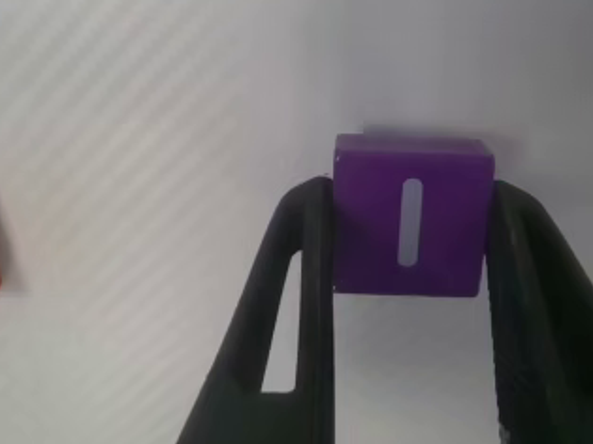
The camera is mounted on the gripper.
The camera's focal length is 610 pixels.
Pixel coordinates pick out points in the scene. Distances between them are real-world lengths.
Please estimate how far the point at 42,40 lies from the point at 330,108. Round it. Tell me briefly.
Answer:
Best guess: 0.06m.
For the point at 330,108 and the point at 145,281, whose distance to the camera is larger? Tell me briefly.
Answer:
It's the point at 145,281.
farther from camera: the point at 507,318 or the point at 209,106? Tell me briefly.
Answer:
The point at 209,106, I'd say.
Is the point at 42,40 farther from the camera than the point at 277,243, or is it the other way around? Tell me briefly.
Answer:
The point at 42,40 is farther.
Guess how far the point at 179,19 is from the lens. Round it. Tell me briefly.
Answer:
Roughly 0.12m from the viewpoint.
